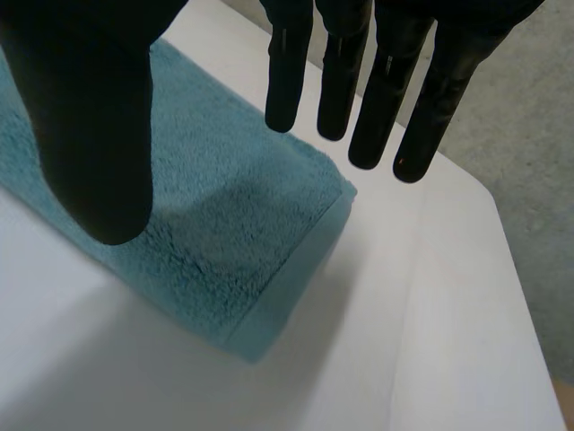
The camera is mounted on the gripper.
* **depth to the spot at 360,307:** 0.256 meters
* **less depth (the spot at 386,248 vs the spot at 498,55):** the spot at 386,248
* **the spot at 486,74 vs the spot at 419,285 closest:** the spot at 419,285
